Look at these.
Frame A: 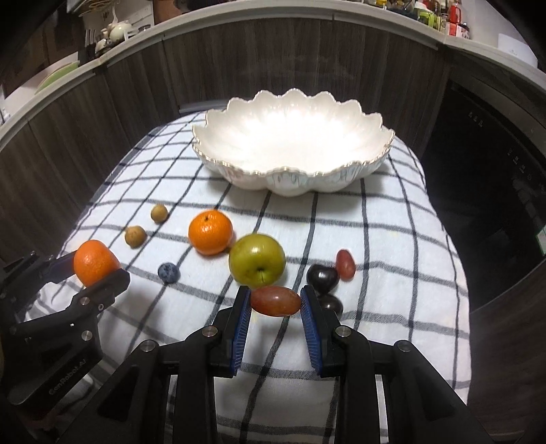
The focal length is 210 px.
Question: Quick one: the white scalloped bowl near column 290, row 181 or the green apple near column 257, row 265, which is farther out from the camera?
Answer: white scalloped bowl

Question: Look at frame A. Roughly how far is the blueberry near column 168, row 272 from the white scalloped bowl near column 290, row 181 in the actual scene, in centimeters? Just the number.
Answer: 14.7

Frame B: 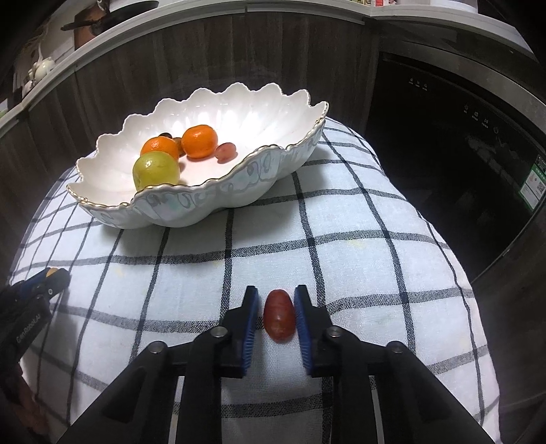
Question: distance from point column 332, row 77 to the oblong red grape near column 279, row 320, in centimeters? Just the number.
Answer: 70.5

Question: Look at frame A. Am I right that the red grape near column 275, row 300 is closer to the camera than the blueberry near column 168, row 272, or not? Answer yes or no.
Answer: yes

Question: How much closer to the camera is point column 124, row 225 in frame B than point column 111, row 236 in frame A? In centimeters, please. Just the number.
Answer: 10.4

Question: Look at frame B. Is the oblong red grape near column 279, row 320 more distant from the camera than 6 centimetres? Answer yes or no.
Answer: yes

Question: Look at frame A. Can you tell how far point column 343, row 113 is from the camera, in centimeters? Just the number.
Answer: 31.8

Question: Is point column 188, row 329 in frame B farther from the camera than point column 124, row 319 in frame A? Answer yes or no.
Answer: no

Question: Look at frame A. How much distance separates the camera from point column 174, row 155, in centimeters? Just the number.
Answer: 33.6

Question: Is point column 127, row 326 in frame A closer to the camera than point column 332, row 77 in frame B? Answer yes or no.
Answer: yes

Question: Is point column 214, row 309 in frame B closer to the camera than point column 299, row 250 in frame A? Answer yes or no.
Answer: yes

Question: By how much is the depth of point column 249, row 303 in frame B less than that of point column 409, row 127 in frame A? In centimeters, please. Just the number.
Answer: 49.2

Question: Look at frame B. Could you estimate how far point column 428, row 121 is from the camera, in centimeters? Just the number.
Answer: 34.9

